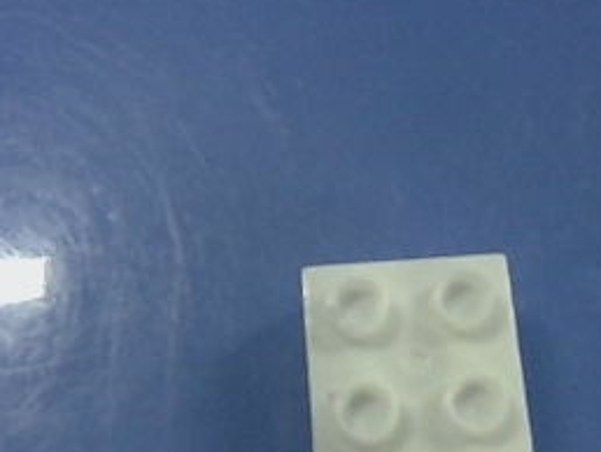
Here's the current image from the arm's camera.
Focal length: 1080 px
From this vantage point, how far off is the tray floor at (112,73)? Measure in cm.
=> The depth is 20.1 cm.
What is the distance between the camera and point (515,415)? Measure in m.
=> The depth is 0.156 m.
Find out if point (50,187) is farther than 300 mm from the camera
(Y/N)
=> N
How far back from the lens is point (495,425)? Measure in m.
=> 0.155 m.
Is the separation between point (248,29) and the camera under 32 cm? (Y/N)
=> Y
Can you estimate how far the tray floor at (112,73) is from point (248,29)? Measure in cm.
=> It's about 2.6 cm.
